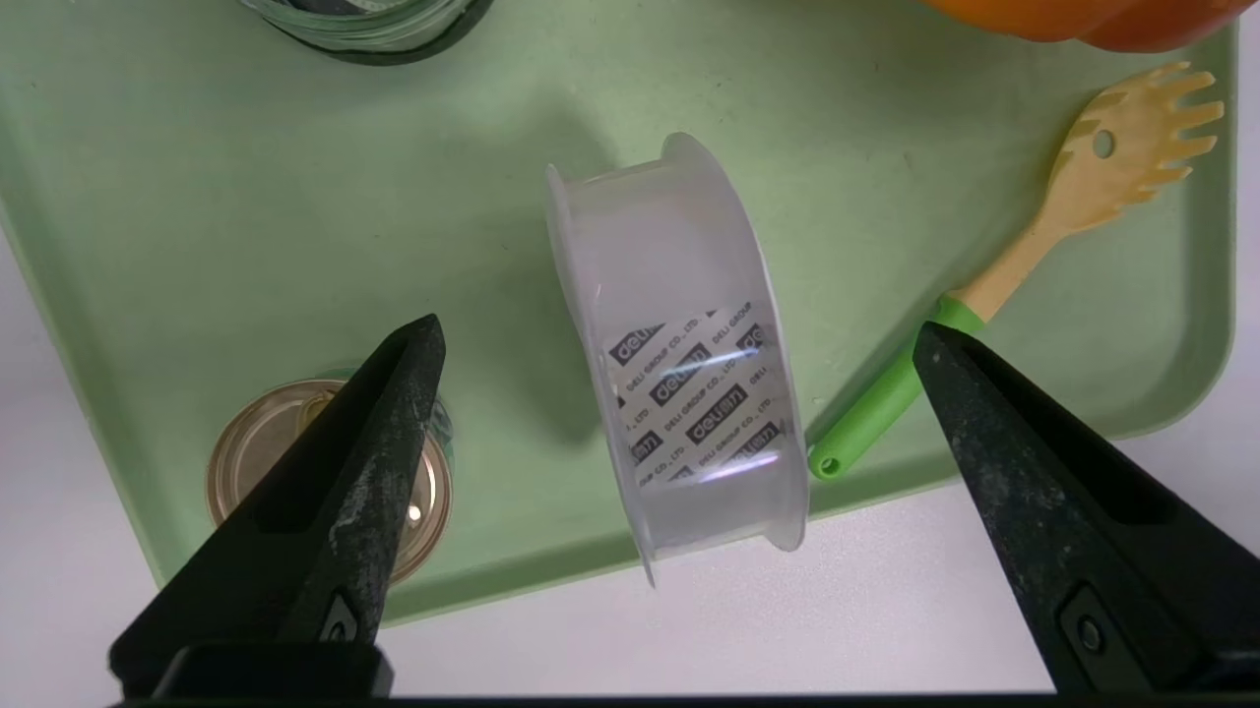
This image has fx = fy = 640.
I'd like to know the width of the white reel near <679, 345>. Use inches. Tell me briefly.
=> The white reel near <679, 345> has a width of 1.4in.
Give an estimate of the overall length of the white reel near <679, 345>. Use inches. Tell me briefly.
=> Physically, the white reel near <679, 345> is about 3.2in in length.
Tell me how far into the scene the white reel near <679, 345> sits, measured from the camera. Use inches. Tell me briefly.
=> The white reel near <679, 345> lies at roughly 4.6in from the camera.
